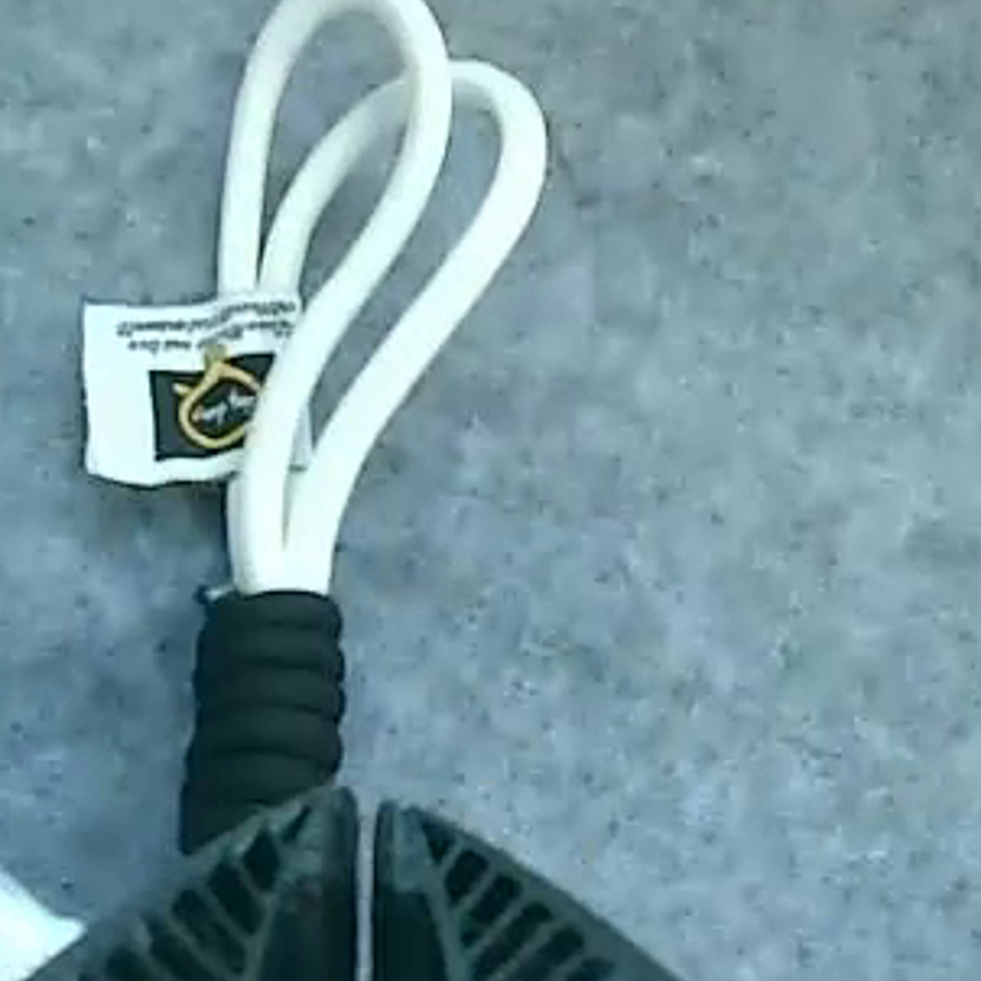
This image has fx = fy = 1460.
The Euclidean distance from the black toggle seen at (271, 664) to the small tag seen at (177, 375) measures 0.047 metres.
Measured across, the small tag seen at (177, 375) comes to 0.022 metres.
The small tag seen at (177, 375) is at a depth of 0.186 metres.
